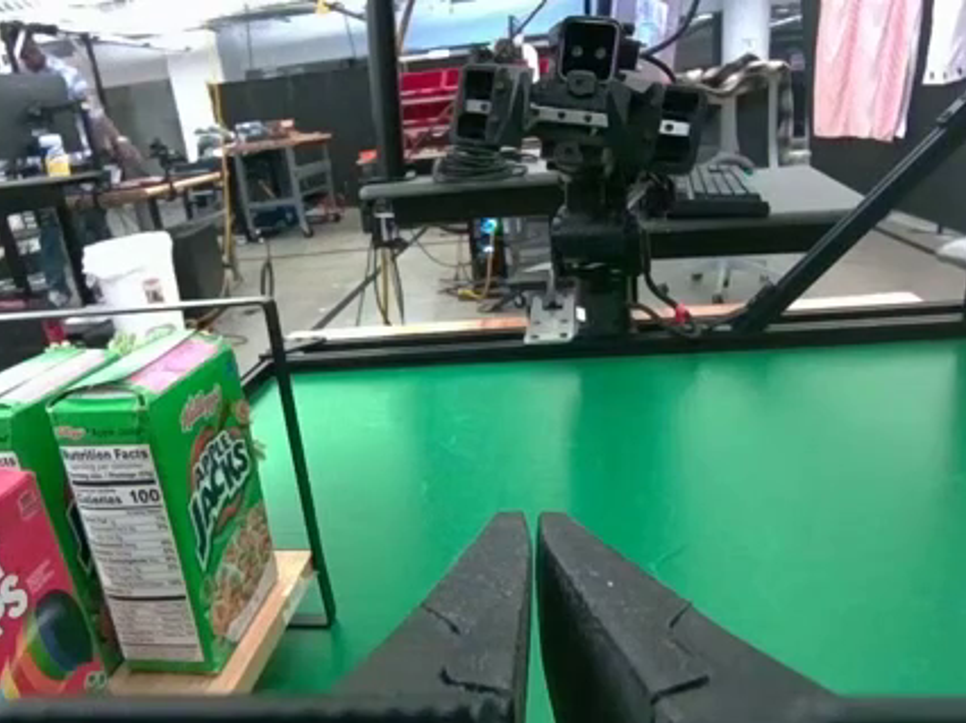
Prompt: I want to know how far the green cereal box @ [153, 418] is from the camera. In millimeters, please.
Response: 258 millimeters

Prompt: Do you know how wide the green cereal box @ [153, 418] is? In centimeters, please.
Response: 7.6 centimeters

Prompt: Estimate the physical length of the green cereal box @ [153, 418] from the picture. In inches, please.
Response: 5.2 inches

